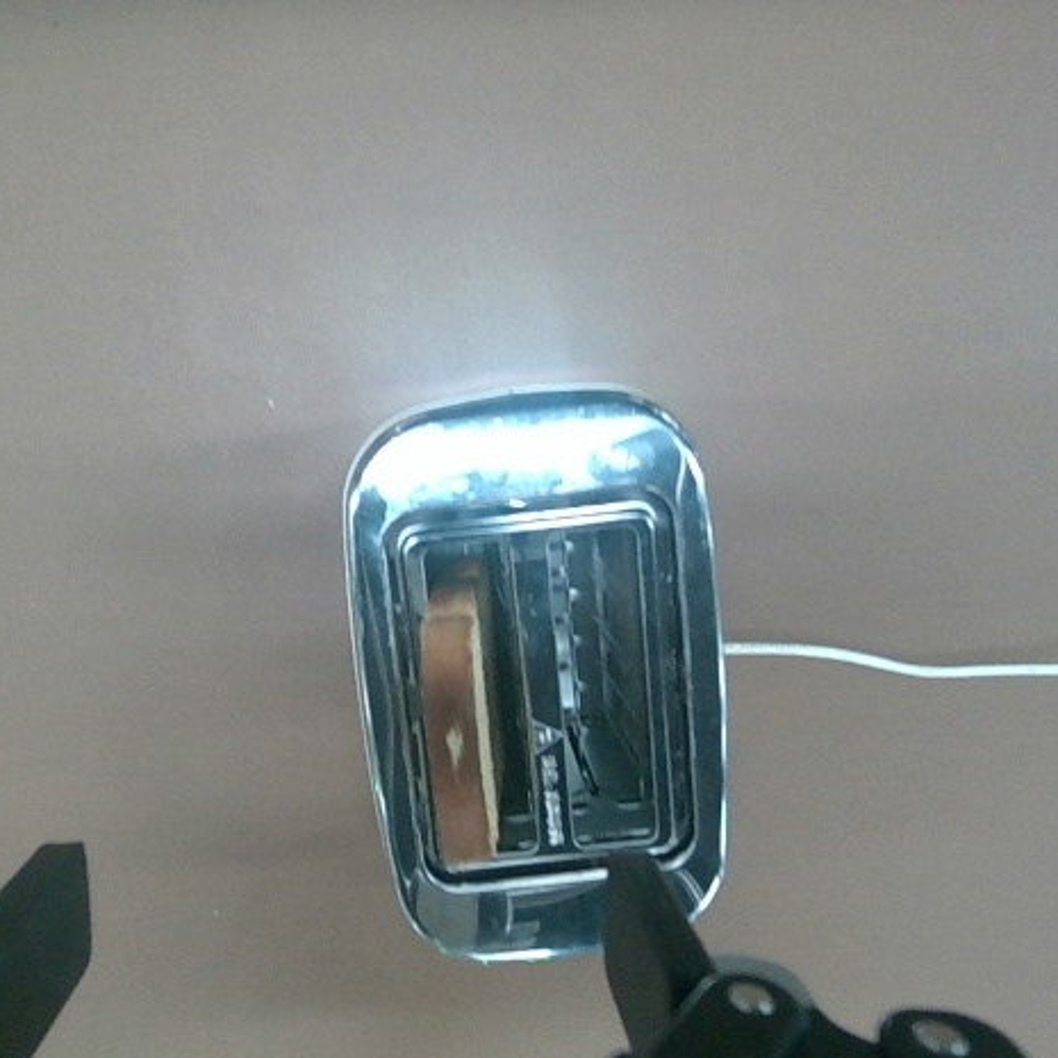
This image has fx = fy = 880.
How long is the toaster in reality? Use centimeters. -> 24.8
Could you tell me whether the toaster would fit into a gap 40 cm wide? -> Yep
Along the viewing direction, how far away is the toaster? Use centimeters. -> 35.6
